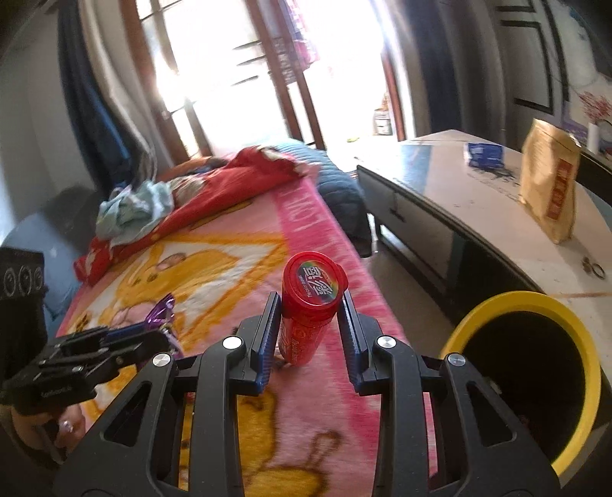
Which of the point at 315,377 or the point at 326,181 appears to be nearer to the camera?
the point at 315,377

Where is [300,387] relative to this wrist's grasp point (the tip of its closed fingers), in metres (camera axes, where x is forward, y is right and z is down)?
(0.053, -0.006, 0.092)

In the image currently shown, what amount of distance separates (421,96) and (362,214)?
4.153 feet

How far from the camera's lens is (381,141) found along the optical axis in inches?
96.81

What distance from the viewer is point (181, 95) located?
3.892 ft

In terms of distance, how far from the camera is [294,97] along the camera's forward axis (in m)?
1.41

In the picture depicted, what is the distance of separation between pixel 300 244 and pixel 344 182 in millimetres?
460

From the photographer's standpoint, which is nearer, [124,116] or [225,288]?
[225,288]

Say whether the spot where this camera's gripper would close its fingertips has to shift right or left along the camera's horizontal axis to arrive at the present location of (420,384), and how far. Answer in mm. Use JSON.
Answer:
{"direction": "right", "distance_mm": 33}

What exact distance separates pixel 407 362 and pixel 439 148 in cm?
105.8

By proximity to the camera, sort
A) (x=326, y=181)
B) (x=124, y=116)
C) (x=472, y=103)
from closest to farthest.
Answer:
(x=326, y=181), (x=124, y=116), (x=472, y=103)

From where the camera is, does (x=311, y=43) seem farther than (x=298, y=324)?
Yes

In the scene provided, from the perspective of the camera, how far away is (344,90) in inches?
80.89

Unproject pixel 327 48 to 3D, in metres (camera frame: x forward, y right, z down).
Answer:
(1.674, 0.205, -1.863)

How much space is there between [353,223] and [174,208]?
52.2cm

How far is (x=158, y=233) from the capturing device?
1.689 feet

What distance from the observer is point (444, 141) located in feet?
2.97

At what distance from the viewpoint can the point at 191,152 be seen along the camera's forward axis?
4.752 feet

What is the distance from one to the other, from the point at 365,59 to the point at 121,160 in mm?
2352

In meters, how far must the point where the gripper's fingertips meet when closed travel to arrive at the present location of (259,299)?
0.17

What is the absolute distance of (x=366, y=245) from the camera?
0.80 metres

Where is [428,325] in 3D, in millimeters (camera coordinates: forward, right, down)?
(724, 434, 293)

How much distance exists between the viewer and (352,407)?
15.6 centimetres

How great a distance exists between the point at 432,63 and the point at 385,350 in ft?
6.17

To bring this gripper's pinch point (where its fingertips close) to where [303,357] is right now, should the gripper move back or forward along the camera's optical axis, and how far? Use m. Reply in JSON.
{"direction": "forward", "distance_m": 0.021}

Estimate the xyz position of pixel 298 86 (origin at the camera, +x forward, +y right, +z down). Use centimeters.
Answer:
(136.9, -5.3, -108.6)

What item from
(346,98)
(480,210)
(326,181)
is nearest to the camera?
(480,210)
